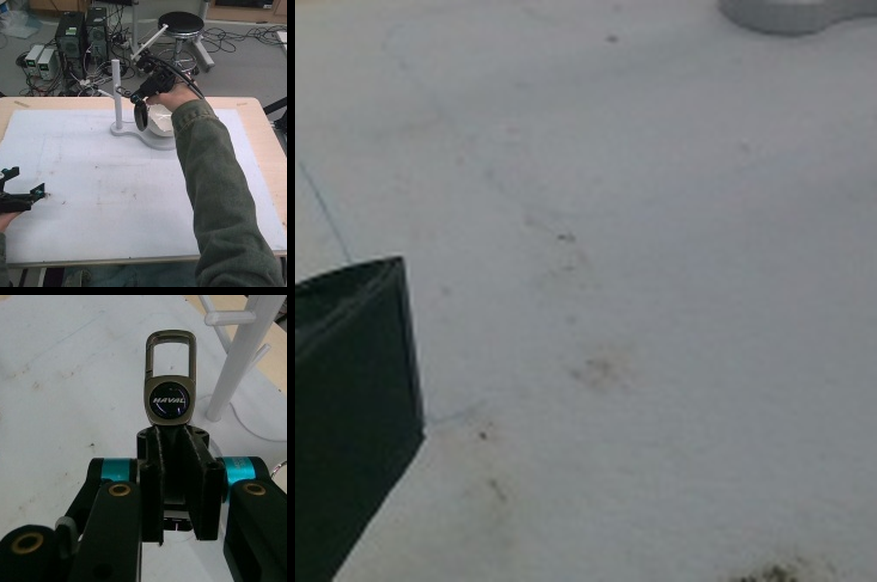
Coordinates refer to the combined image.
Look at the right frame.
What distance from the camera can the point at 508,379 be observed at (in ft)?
0.671

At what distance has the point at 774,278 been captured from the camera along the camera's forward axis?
232mm

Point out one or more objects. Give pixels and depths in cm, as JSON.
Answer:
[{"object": "bench", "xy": [695, 265], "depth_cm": 23.8}]

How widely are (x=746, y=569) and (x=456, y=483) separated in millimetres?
69

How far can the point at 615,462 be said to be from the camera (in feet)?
0.606

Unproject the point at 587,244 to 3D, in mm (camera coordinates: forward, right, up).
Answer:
(246, 1, 15)

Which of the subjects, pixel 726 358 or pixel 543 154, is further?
pixel 543 154

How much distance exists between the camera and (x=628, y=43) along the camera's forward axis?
14.00 inches

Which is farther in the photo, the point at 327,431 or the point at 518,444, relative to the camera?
the point at 518,444

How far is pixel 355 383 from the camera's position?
84 millimetres

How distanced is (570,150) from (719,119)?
65 mm

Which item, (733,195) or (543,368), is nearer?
(543,368)

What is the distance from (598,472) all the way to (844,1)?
0.297m

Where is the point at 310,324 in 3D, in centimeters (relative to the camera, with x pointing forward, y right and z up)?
(8.0, -2.7, -0.3)

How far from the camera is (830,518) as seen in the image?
17.1cm

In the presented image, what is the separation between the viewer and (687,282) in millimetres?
231

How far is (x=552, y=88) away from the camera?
0.322 m
